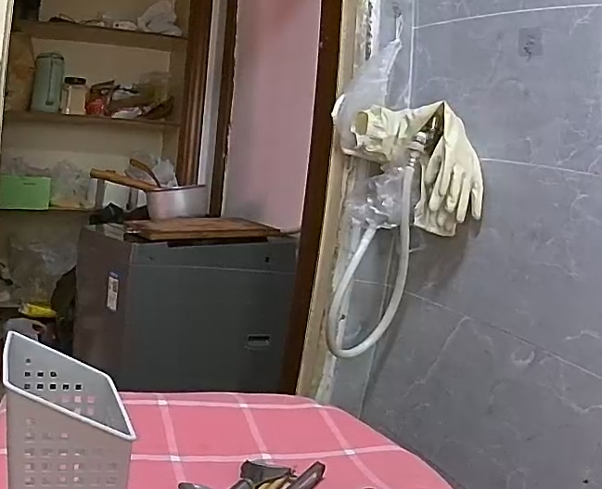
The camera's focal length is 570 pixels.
Determine whether the spot at (505, 487) is positioned farther from the camera than the spot at (143, 466). Write 1 for yes and 0 for no.
1
Determine whether the spot at (75, 226) is positioned farther from the camera than the spot at (397, 269). Write 1 for yes and 0 for no.
1
Determine whether the spot at (194, 167) is positioned farther from the camera than the spot at (35, 475). Write 1 for yes and 0 for no.
1
distance camera the spot at (500, 336)
98.4cm
